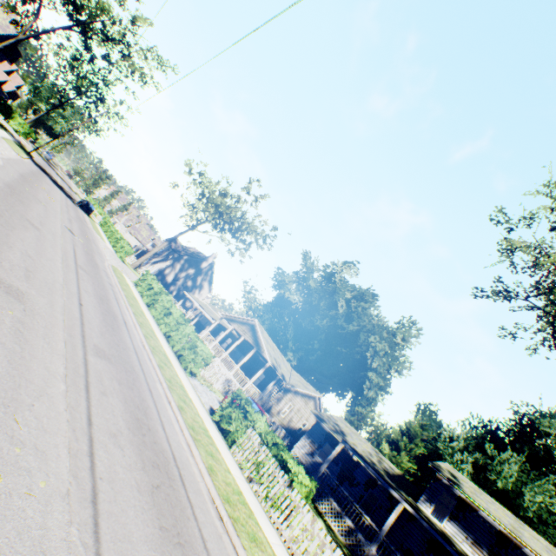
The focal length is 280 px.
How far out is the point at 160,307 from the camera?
2144 cm

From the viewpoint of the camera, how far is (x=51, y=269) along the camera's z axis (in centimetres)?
987

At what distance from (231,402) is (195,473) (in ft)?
18.6

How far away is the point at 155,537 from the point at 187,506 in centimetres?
161

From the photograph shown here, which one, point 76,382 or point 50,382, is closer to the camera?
point 50,382

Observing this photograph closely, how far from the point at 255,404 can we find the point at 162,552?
48.4 ft

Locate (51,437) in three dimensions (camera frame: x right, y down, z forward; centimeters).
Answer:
(-341, 240, 418)

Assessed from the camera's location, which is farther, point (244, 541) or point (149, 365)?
point (149, 365)

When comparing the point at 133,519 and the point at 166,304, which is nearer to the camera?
the point at 133,519

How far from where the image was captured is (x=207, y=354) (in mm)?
16125

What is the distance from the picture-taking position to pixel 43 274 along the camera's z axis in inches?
351

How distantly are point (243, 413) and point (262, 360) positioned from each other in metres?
20.7

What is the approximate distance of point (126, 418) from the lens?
21.2ft

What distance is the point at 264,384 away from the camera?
100 feet

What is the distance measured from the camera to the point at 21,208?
499 inches

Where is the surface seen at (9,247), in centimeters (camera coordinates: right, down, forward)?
(-795, -92, 825)

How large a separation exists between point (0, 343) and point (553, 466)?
49.3m

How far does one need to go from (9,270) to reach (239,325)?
82.1 ft

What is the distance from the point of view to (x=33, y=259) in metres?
9.12

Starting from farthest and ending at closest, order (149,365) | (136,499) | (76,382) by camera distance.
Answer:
(149,365) > (76,382) > (136,499)

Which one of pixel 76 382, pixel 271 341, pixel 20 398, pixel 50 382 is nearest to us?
pixel 20 398

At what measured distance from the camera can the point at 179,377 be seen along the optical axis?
43.8 feet

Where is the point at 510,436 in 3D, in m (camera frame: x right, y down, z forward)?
(33.83, 23.08, 40.47)
